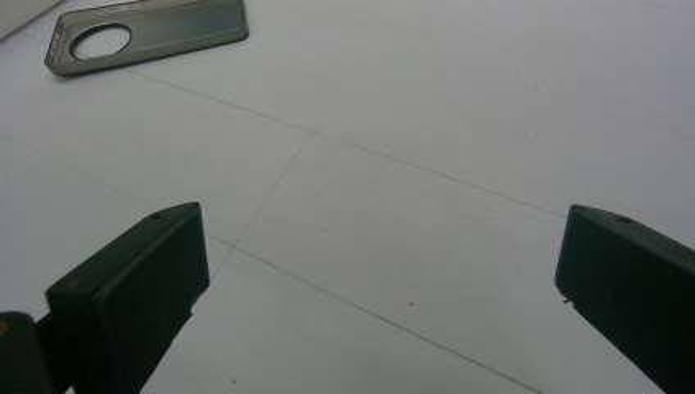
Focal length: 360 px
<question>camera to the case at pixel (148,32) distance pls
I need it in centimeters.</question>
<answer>That's 31.9 cm.</answer>
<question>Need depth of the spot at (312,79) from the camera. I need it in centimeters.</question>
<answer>26.9 cm or so.</answer>
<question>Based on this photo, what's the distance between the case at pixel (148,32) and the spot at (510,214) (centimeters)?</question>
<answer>Roughly 33.6 cm.</answer>
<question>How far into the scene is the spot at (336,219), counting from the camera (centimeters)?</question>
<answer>Depth: 20.6 cm.</answer>
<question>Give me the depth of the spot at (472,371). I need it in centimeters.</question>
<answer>The depth is 15.9 cm.</answer>
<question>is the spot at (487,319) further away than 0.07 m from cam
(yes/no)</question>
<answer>yes</answer>
